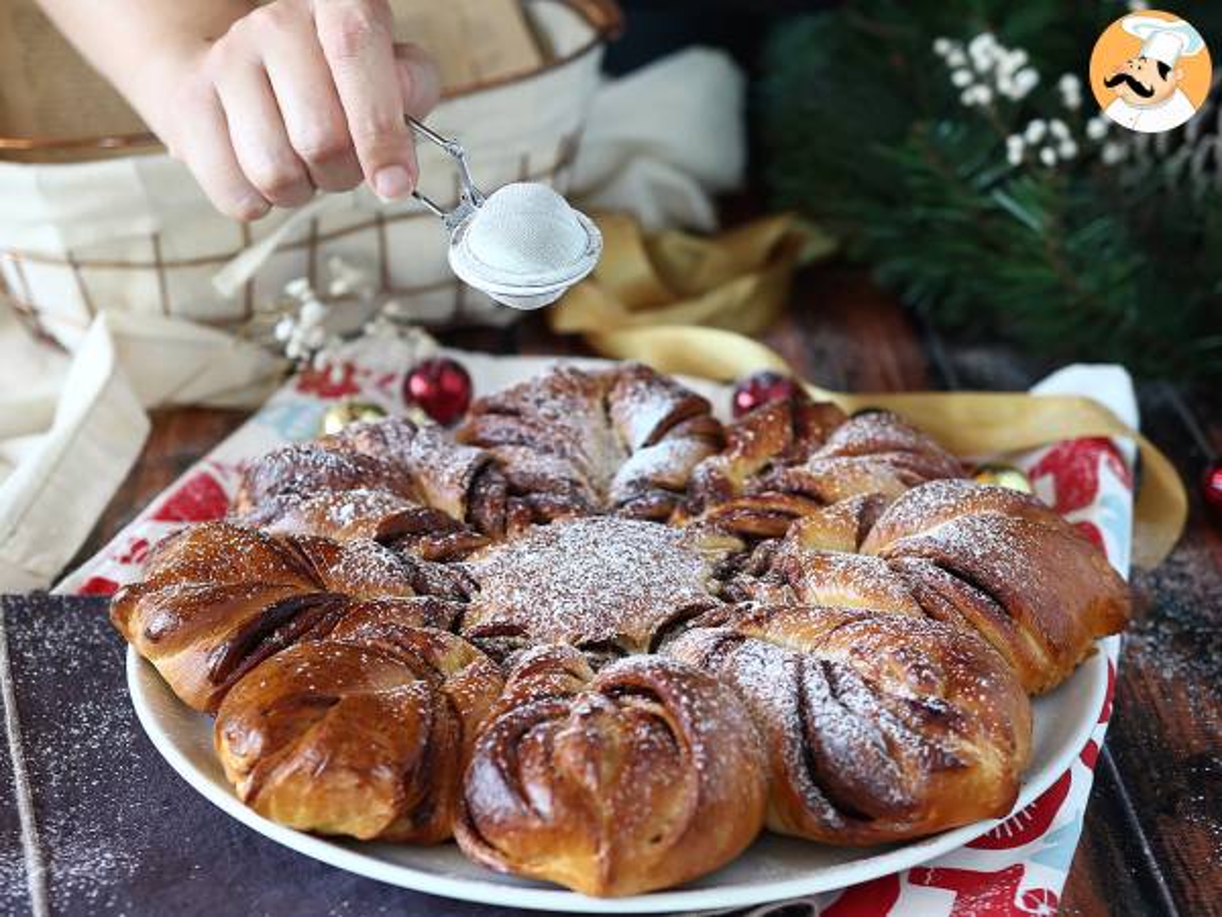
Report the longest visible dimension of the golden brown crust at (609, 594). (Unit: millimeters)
288 millimetres end to end.
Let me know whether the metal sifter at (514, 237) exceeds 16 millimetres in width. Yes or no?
Yes.
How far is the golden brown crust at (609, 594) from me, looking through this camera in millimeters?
About 693 millimetres from the camera.
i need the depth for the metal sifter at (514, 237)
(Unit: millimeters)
About 724 millimetres.
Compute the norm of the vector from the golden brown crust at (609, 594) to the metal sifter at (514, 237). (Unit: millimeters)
It comes to 115 millimetres.
